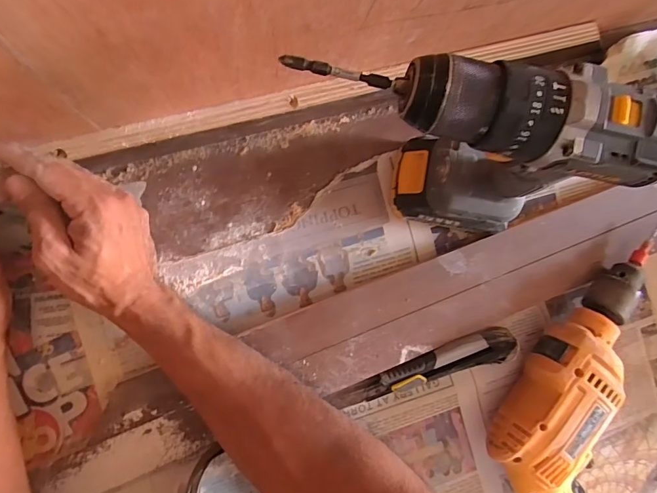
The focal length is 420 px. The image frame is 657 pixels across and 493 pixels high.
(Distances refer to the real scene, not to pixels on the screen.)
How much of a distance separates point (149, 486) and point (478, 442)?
31.2cm

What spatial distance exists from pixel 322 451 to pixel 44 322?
266mm

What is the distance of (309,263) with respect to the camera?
40.6 centimetres

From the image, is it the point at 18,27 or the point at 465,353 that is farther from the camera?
the point at 465,353

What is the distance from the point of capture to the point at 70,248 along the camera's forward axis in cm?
30.2

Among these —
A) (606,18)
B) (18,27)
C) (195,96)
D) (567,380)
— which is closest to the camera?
(18,27)

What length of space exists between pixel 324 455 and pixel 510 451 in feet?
0.64

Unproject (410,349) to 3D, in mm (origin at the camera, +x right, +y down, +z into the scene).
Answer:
(77, 98, 399)

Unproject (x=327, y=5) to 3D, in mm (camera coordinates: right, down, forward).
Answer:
(-1, -149, 261)

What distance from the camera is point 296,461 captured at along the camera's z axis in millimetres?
281

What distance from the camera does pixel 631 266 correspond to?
406mm

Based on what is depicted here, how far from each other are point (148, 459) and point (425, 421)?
254mm

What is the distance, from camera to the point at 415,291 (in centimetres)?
40.3

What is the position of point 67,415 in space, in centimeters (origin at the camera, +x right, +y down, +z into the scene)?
(-22.6, 14.7, 37.1)

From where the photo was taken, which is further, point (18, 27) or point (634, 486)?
point (634, 486)

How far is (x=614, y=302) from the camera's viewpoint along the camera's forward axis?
391 mm

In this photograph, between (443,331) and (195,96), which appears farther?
(443,331)

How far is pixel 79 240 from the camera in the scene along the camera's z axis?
303mm

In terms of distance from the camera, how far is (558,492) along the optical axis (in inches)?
15.34

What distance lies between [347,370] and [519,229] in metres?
0.22

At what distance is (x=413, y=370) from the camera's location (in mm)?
395

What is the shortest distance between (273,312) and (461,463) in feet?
0.79

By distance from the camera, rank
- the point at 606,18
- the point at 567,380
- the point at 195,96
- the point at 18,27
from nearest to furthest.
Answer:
the point at 18,27, the point at 195,96, the point at 567,380, the point at 606,18
